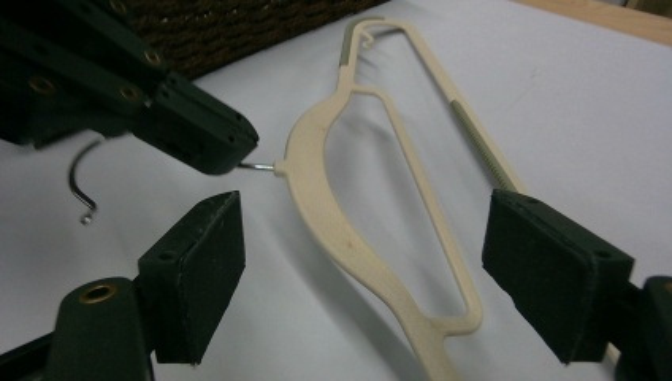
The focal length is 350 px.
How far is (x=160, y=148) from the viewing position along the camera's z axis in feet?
0.418

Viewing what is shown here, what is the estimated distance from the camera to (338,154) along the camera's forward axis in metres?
0.224

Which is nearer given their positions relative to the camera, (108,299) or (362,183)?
(108,299)

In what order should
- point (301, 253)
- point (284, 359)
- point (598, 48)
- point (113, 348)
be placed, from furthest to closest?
point (598, 48) → point (301, 253) → point (284, 359) → point (113, 348)

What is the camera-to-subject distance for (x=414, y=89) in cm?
26.0

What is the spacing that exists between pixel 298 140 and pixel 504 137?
13.6 cm

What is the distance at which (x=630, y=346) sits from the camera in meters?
0.064

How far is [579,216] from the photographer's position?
0.571 feet

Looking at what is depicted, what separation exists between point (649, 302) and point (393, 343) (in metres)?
0.101

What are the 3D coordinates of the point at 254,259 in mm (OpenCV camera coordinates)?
(-42, 36, 180)

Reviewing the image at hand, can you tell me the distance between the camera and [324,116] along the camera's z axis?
17.7cm

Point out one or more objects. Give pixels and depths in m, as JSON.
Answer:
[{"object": "hook", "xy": [73, 186], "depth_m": 0.230}]

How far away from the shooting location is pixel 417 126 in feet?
0.762

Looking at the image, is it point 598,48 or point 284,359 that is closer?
point 284,359

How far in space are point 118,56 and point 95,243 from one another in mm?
127

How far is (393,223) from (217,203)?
0.116 m

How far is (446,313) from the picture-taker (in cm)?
15.1

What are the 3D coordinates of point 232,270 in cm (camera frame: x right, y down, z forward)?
(-2.7, 2.1, 8.9)
